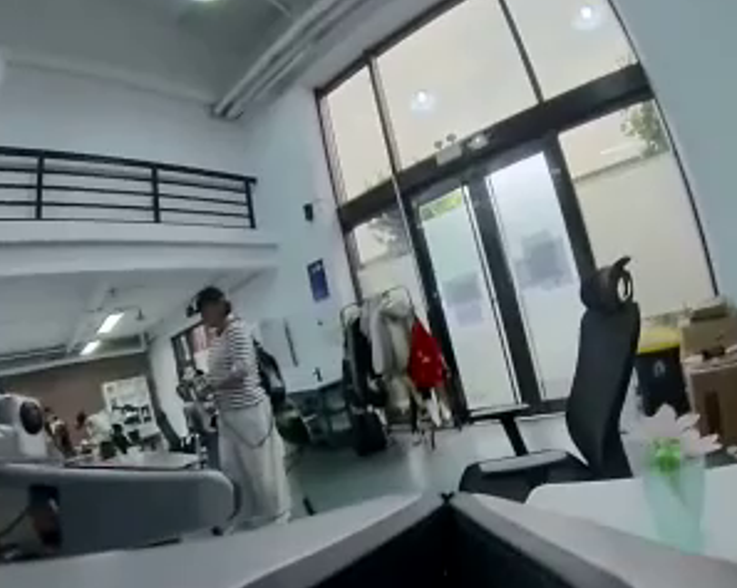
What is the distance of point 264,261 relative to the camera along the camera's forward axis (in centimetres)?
488.8

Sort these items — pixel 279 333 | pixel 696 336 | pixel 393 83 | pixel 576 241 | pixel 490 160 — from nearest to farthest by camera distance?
pixel 696 336
pixel 576 241
pixel 490 160
pixel 393 83
pixel 279 333

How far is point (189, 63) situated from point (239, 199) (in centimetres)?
197.5

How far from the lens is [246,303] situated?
5.413 metres

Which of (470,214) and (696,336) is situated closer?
(696,336)

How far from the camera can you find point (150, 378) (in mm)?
6321

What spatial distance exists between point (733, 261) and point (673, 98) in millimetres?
1279

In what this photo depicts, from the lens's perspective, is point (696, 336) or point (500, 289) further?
point (500, 289)

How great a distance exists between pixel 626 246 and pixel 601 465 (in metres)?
2.295

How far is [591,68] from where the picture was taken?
252.5 cm

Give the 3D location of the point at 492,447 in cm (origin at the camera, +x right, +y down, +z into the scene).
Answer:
(94.7, 122.3, 267.9)

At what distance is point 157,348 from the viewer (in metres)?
6.176

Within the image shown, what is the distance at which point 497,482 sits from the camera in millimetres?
1127

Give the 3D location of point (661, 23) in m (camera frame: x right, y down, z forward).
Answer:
(2.084, -2.123, 1.918)

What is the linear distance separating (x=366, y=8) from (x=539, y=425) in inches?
182.85

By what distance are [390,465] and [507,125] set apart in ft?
10.451

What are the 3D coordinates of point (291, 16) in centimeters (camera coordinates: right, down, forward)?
(-101.8, -322.9, 389.6)

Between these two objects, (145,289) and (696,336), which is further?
(145,289)

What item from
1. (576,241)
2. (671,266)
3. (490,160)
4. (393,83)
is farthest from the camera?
(393,83)

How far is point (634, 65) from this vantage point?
88.03 inches

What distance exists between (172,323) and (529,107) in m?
5.907

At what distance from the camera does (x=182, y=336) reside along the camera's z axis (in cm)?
592.3

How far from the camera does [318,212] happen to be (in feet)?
14.224
